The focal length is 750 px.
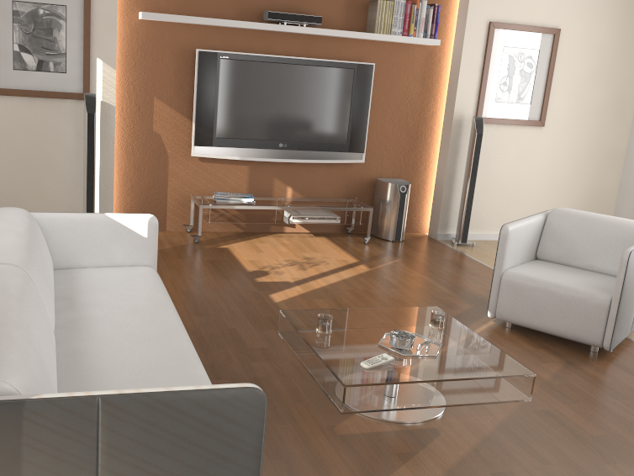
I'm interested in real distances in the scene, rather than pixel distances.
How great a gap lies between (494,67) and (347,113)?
1.41 metres

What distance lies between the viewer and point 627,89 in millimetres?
7425

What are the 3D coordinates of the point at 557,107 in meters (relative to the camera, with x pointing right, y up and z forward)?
(2.26, 1.23, 7.21)

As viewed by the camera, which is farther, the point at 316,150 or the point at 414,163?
the point at 414,163

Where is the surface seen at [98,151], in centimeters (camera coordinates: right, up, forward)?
(-174, 69, 589)

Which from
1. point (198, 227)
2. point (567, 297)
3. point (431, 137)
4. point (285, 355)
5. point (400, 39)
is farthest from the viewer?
point (431, 137)

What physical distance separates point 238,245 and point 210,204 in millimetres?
413

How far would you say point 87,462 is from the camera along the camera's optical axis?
6.34 feet

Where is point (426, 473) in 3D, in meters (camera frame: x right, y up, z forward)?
(0.43, -0.93, 2.95)

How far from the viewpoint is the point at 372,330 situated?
3.64 metres

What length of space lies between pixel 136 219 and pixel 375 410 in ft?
5.71

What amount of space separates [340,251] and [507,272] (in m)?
1.91

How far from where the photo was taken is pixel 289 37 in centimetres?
644

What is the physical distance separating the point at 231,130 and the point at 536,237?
2707 millimetres

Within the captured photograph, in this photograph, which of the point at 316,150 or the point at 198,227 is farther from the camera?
the point at 316,150

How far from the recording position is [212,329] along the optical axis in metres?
4.27

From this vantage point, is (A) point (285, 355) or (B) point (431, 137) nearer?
(A) point (285, 355)

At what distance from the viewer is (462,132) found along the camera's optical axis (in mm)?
6935

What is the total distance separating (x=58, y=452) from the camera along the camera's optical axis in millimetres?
1897

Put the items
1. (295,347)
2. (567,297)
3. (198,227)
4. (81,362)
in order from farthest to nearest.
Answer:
(198,227) > (567,297) > (295,347) > (81,362)

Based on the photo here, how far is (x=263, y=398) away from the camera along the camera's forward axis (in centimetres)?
207

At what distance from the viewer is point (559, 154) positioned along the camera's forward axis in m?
7.35

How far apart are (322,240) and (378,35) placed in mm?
1832
